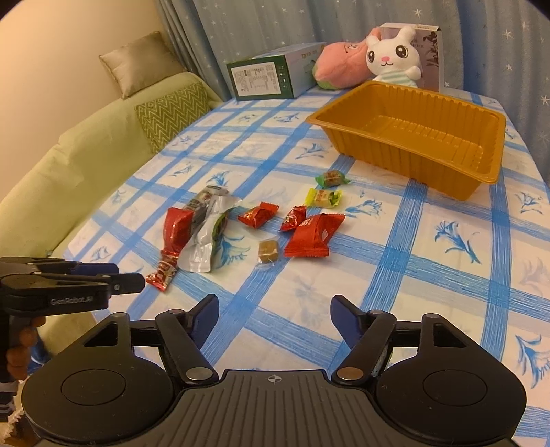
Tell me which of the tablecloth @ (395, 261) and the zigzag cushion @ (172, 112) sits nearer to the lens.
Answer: the tablecloth
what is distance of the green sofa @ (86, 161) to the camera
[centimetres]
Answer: 108.3 cm
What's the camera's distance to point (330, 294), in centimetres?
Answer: 23.3 cm
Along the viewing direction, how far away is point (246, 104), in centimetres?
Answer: 66.0 cm
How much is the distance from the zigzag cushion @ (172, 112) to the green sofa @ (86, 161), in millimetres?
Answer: 547 mm
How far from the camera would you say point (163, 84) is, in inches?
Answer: 47.6 in
